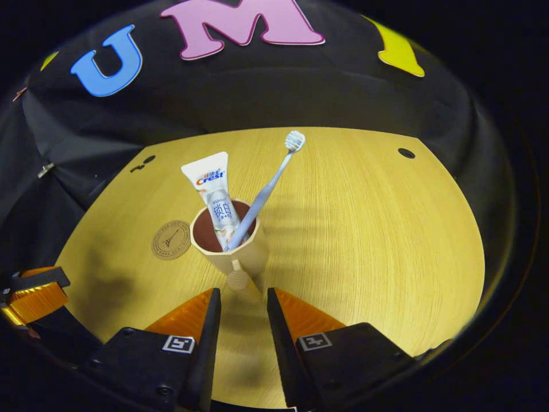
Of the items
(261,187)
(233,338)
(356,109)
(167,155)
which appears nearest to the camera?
(233,338)

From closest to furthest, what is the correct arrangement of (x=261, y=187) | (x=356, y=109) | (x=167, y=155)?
(x=261, y=187), (x=356, y=109), (x=167, y=155)

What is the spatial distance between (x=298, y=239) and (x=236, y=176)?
0.211 metres

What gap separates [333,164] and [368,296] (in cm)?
29.3

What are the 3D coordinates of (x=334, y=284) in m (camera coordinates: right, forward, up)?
(0.081, 0.206, -0.110)

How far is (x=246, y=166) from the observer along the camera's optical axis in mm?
406

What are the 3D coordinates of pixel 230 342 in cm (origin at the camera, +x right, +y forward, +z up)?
(-4.2, 16.0, -18.9)

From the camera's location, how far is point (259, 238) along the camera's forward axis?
0.177 meters

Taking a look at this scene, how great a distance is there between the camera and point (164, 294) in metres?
0.210

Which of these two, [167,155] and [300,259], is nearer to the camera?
[300,259]

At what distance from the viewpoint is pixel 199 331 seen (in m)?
0.072

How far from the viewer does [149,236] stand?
0.956 feet

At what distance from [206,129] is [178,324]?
64.5 centimetres

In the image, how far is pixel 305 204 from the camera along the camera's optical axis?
0.999ft

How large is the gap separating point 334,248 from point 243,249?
0.142 meters

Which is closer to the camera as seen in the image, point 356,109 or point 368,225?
point 368,225

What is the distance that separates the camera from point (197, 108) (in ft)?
1.529

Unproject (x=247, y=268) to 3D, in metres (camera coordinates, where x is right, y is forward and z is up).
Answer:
(-0.026, 0.183, -0.075)

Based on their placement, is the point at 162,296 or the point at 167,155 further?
the point at 167,155

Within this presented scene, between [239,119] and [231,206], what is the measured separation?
18.42 inches

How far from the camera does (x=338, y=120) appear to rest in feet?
1.565

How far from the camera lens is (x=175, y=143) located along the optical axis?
57.9 centimetres

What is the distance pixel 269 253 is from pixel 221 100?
492mm
